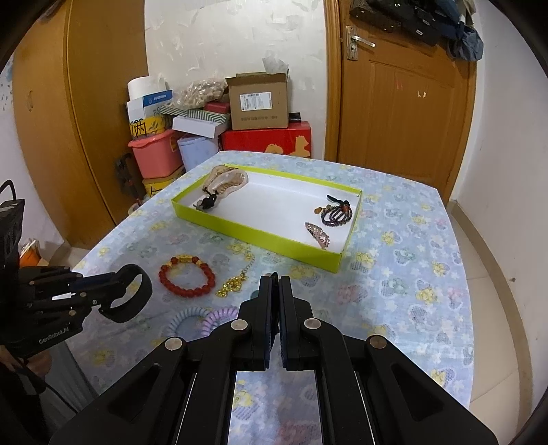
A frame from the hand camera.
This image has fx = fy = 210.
Where along the depth axis is the point at [291, 389], counting from the camera? Report lengths in centimeters. Number only.

14.1

From this vantage point, how far off is the point at [390, 125]? Report lengths in centimeters. Number only.

84.6

What's the range from the camera to the point at [285, 203]? Report lengths in centimeters. Number only.

34.6

Next, the distance between the point at [291, 389] and the point at [438, 182]. Report lengths in centimeters. Number only.

140.5

